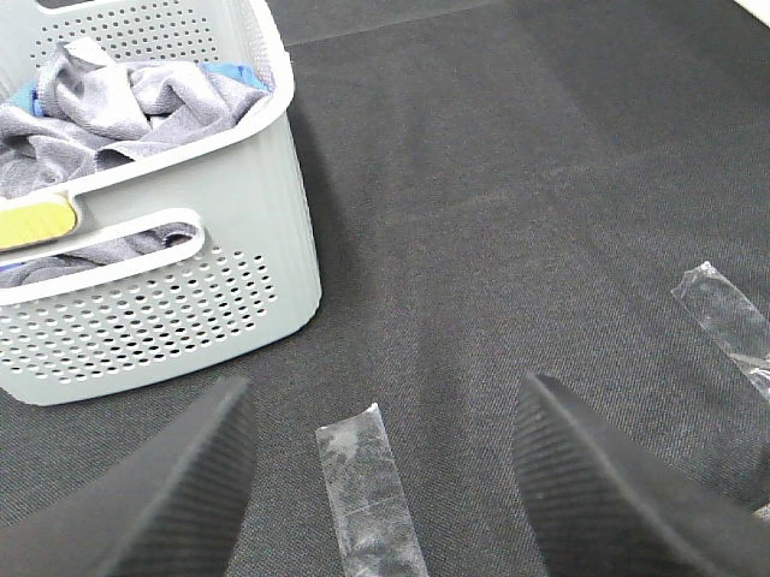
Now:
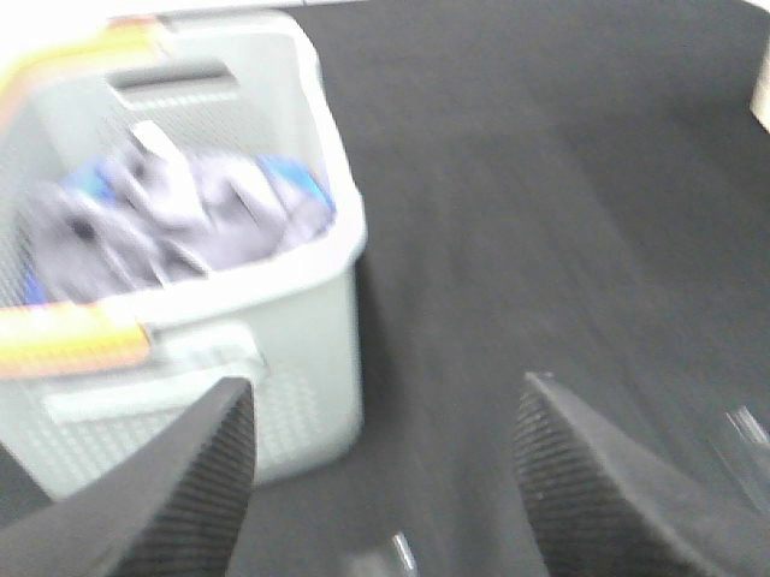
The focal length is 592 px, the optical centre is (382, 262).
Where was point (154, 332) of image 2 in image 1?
[76, 196]
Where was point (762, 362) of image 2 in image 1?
[718, 210]
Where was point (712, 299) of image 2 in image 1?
[669, 158]
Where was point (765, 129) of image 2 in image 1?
out of view
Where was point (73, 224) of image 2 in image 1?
[4, 133]
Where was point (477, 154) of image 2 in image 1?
[429, 43]
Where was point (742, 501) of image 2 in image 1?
[701, 337]
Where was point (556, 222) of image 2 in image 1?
[512, 102]
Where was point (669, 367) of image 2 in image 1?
[627, 224]
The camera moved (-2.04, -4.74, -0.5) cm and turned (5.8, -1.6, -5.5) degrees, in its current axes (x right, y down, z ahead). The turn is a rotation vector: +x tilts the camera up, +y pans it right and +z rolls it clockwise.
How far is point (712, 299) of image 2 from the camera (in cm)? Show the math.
Match in image 1: (669, 158)
Lens distortion: small
Without the rotation = (669, 158) rotated by (-5.8, 1.6, 5.5) degrees = (692, 247)
Shift in y = 247 − 299 = -52 px
Pixels from centre = 247 − 262 = -15 px
Depth = (focal length × move down − pixels from centre × move ahead) ÷ shift = (592 × (-4.74) − (-15) × (-0.5)) ÷ (-52) = (-2806.08 − 7.5) ÷ (-52) = -2813.58 ÷ (-52) = 54.1 cm
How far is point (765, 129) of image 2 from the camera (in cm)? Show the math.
Match in image 1: out of view, so can't triangulate
Depth by eye ≈ 76.1 cm
